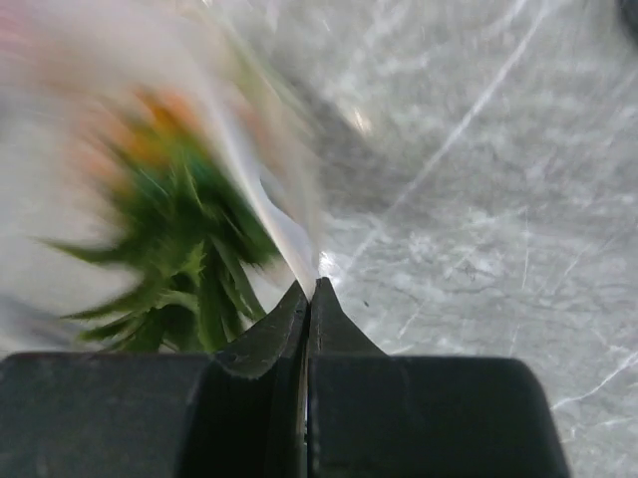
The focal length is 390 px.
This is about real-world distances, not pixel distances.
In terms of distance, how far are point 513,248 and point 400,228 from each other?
0.10m

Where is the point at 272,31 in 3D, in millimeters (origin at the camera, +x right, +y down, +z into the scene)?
(-48, -184, 349)

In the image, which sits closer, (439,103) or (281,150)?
(439,103)

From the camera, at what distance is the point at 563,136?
30.6 cm

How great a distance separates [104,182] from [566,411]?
0.50 metres

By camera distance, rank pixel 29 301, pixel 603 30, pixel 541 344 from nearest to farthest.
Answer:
1. pixel 603 30
2. pixel 541 344
3. pixel 29 301

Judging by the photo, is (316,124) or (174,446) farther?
(316,124)

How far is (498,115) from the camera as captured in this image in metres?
0.32

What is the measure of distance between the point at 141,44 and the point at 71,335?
340 millimetres

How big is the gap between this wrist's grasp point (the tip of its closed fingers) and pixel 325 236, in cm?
21.7

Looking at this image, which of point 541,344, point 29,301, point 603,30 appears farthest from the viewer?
point 29,301

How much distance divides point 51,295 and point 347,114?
0.41 meters

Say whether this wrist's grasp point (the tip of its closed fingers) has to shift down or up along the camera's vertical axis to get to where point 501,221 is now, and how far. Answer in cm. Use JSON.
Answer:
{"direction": "up", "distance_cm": 3.1}

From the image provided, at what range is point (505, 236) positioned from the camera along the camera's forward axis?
328mm

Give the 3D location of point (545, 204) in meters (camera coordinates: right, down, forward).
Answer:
(0.179, -0.026, 0.317)

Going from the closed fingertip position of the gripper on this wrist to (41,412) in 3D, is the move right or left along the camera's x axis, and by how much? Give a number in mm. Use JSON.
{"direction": "left", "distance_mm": 18}

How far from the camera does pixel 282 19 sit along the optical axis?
346 millimetres

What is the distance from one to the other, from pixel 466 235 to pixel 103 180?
37.2 centimetres

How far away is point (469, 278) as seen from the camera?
1.115ft

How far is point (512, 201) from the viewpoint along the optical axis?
32.3cm

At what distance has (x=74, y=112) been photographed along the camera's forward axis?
41.4cm

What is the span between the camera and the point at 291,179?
0.37 m

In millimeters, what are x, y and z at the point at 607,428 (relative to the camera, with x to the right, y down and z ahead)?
(240, 164, 331)

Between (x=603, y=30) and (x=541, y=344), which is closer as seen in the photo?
(x=603, y=30)

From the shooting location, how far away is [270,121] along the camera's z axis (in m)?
0.36

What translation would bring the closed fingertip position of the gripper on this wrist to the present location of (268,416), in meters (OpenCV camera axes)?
(-0.003, 0.006, -0.096)

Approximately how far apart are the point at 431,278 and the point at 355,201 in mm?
96
